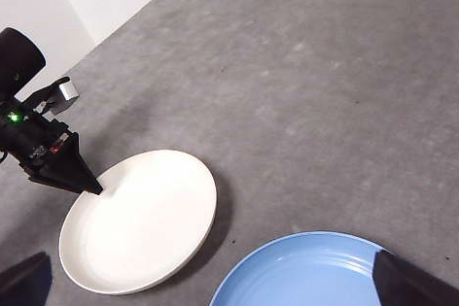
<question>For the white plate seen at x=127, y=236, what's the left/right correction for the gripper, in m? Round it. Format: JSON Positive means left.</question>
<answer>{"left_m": 0.10}</answer>
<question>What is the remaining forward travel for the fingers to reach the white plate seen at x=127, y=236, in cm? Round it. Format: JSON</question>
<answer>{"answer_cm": 35}</answer>
